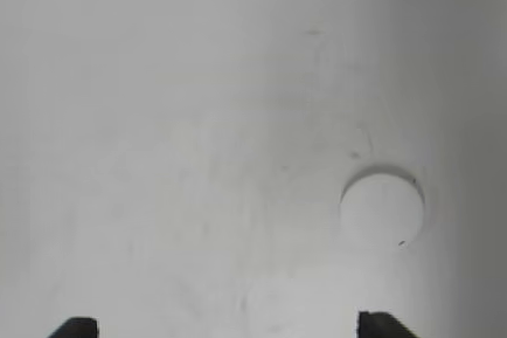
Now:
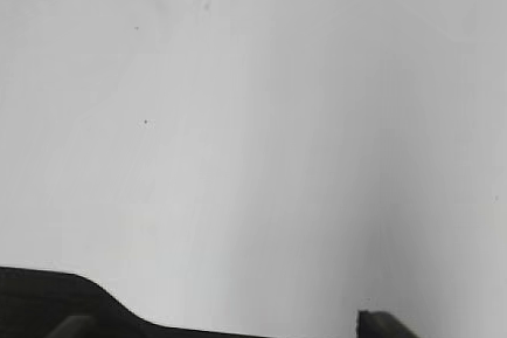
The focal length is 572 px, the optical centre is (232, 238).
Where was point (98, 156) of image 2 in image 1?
out of view
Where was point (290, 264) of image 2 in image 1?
out of view
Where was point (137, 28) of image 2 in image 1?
[166, 331]
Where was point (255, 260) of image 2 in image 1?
out of view
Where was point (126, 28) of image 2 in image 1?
[155, 331]
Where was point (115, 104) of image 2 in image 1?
out of view
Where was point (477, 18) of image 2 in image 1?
out of view
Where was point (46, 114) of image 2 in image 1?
out of view
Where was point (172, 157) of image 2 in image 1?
out of view
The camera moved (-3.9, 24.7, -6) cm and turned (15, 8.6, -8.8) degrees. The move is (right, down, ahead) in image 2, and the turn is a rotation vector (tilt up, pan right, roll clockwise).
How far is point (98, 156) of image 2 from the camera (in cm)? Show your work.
Same point in image 1: out of view, so can't triangulate
Depth by eye ≈ 33.8 cm
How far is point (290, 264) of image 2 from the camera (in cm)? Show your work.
Same point in image 1: out of view, so can't triangulate
Depth by eye ≈ 32.1 cm
